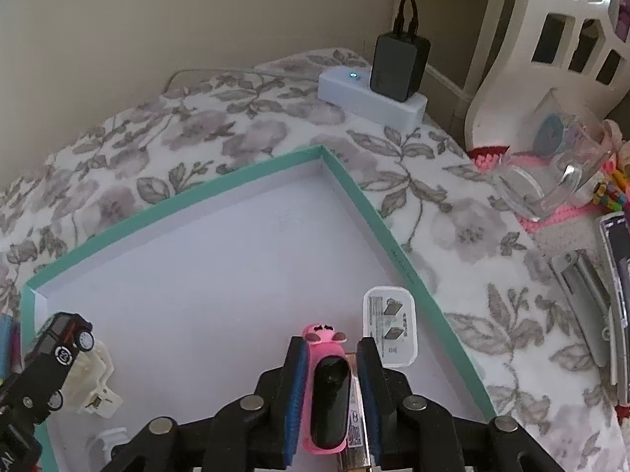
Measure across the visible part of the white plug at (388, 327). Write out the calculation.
Actual size ≈ 2.7 cm
Opposite edges: (362, 329), (416, 325)
Size in the image = √((416 − 362)² + (329 − 325)²) = 54 px
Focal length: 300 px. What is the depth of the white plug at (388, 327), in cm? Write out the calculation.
Depth = focal length × actual size / size in the image = 300 × 2.7 / 54 = 15.0 cm
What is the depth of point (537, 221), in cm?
24.8
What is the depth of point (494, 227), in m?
0.231
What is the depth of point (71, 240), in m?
0.216
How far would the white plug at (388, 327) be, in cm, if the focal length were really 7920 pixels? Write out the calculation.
Depth = focal length × actual size / size in the image = 7920 × 2.7 / 54 = 396.0 cm
